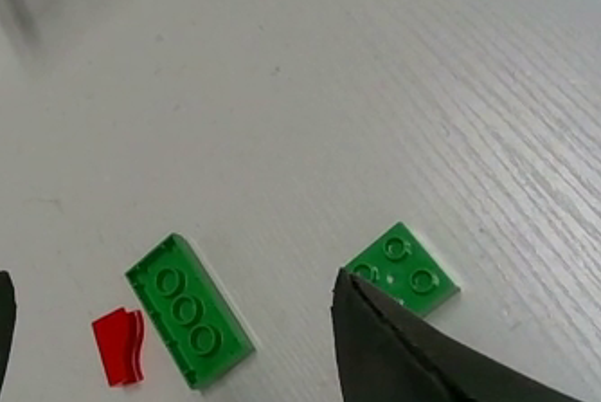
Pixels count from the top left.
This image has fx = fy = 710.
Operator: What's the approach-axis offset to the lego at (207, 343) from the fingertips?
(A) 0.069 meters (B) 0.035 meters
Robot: A
